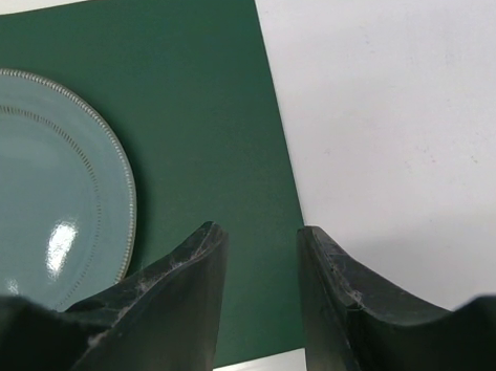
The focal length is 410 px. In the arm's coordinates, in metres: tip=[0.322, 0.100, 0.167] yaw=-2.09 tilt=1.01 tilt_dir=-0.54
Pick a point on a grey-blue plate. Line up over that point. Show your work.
Grey-blue plate: pixel (36, 190)
Where the gripper would land: (258, 238)
Error right in the picture ≈ -0.162 m
Error up in the picture ≈ 0.033 m
Picture right, in the arm's axes = (cos(yaw), sin(yaw)) = (cos(-2.09), sin(-2.09)) = (-0.496, -0.868)
Picture up, in the arm's axes = (-sin(yaw), cos(yaw)) = (0.868, -0.496)
Move = error right * picture right + error up * picture up = -0.162 * (-0.496, -0.868) + 0.033 * (0.868, -0.496) = (0.109, 0.124) m
New position = tip + move = (0.322, 0.100) + (0.109, 0.124) = (0.431, 0.224) m
Length of the move = sqrt(0.109^2 + 0.124^2) = 0.165 m
Already lined up (within 0.02 m)? 0.165 >= 0.02, so no
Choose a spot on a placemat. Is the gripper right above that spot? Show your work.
Placemat: pixel (169, 60)
Where the gripper would land: (258, 238)
Error right in the picture ≈ -0.071 m
Error up in the picture ≈ 0.138 m
Picture right, in the arm's axes = (cos(yaw), sin(yaw)) = (cos(-2.09), sin(-2.09)) = (-0.496, -0.868)
Picture up, in the arm's axes = (-sin(yaw), cos(yaw)) = (0.868, -0.496)
Move = error right * picture right + error up * picture up = -0.071 * (-0.496, -0.868) + 0.138 * (0.868, -0.496) = (0.155, -0.007) m
New position = tip + move = (0.322, 0.100) + (0.155, -0.007) = (0.477, 0.093) m
Length of the move = sqrt(0.155^2 + (-0.007)^2) = 0.155 m
Lined up (within 0.02 m)? 0.155 >= 0.02, so no
